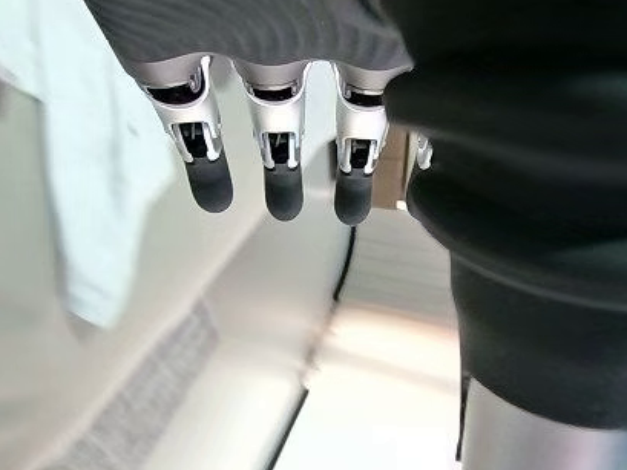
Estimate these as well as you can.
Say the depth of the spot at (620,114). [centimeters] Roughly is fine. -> 5 cm.
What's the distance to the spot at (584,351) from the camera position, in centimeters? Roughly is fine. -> 6 cm.
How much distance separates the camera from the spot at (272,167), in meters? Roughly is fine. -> 0.18 m.
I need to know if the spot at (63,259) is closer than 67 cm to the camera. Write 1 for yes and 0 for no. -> 1
